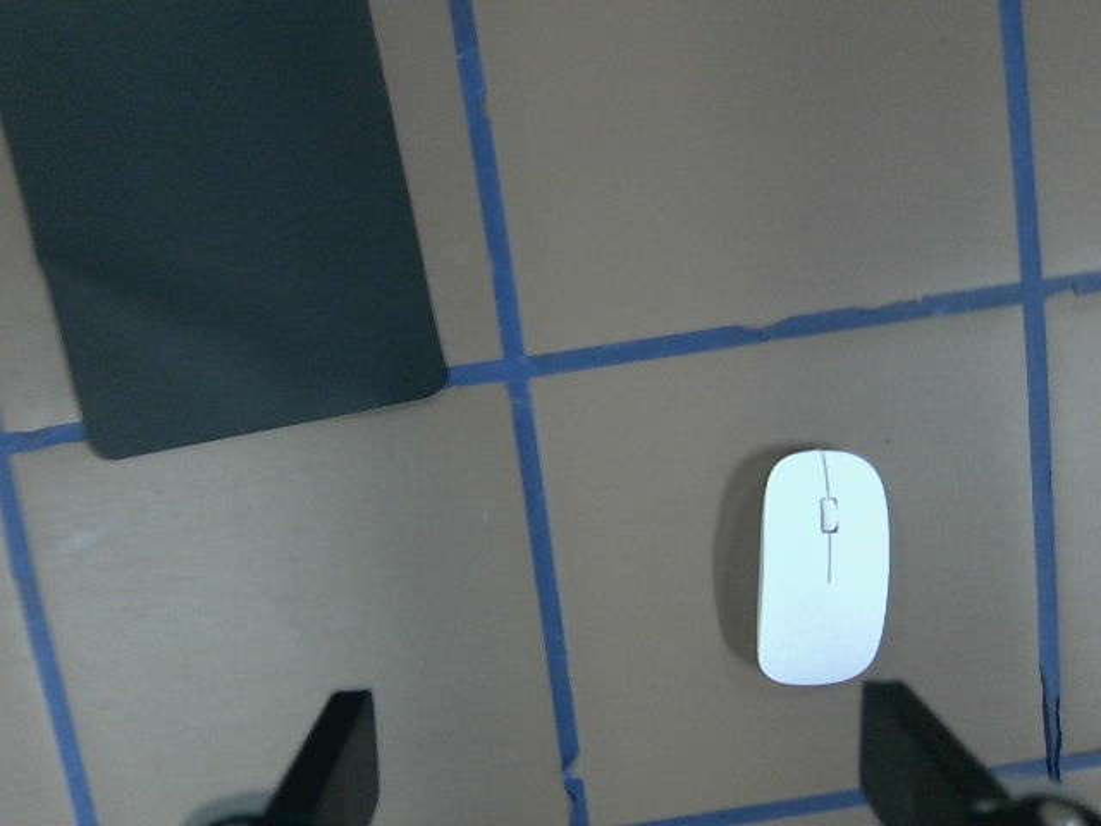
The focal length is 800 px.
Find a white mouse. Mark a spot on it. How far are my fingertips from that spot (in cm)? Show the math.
Where the fingertips would meet: pixel (612, 701), depth: about 16.0 cm
White mouse: pixel (823, 523), depth: about 35.7 cm
Ahead = object depth - fingertip depth = 35.7 - 16.0 = 19.7 cm
Right of the fingertips: about 10.8 cm
Down from the fingertips: about -0.8 cm
Distance = sqrt(ahead^2 + right^2 + down^2) = sqrt(19.7^2 + 10.8^2 + (-0.8)^2) = 22.5 cm
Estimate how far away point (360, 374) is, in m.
0.358
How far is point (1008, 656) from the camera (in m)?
0.392
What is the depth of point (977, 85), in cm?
35.0
